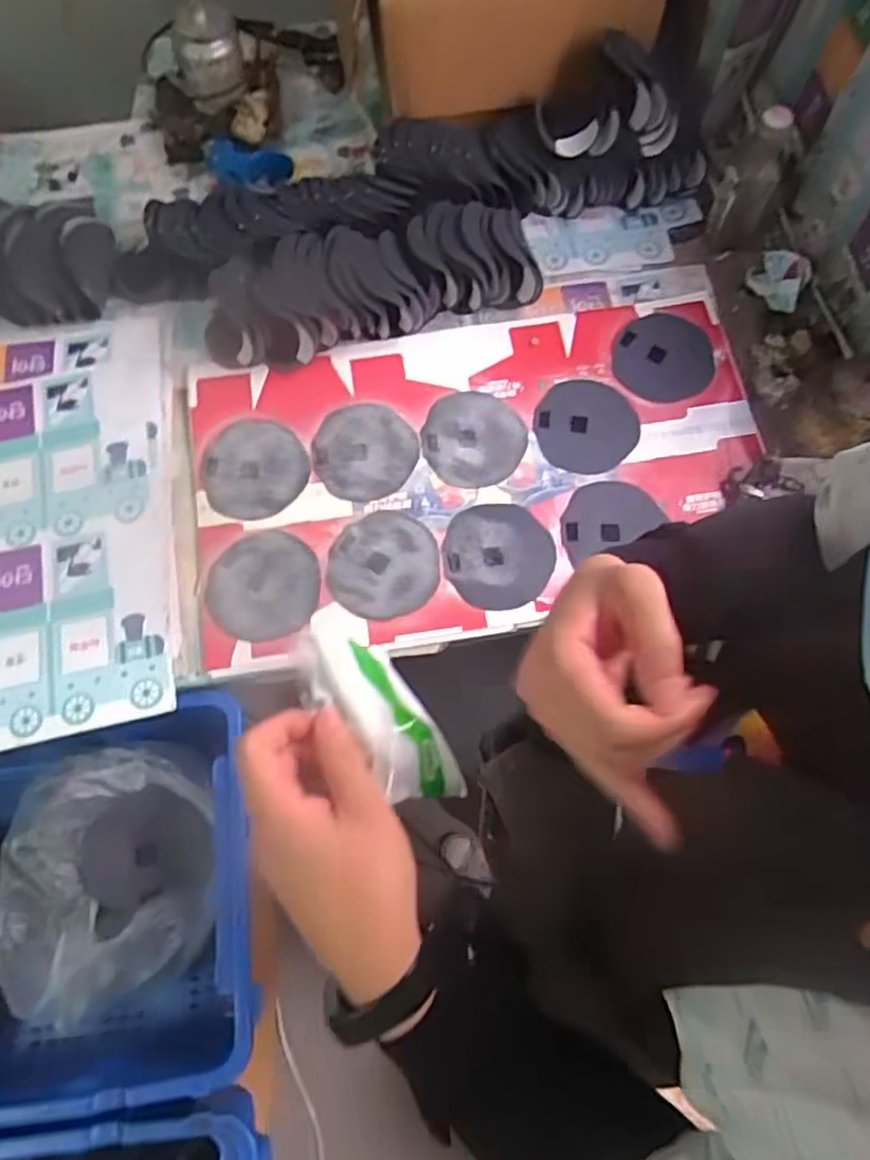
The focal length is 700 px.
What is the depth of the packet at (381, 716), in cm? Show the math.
Endpoints: (306, 631), (446, 798)
Physical span ≈ 13.9 cm
Span in the image = sqrt((446 - 306)^2 + (798 - 631)^2) = 218 px
Distance = focal length * physical span / span in the image = 700 * 13.9 / 218 = 44.6 cm
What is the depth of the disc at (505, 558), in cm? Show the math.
Endpoints: (442, 557), (556, 557)
Physical span ≈ 15.1 cm
Span in the image = 556 - 442 = 114 px
Distance = focal length * physical span / span in the image = 700 * 15.1 / 114 = 92.7 cm
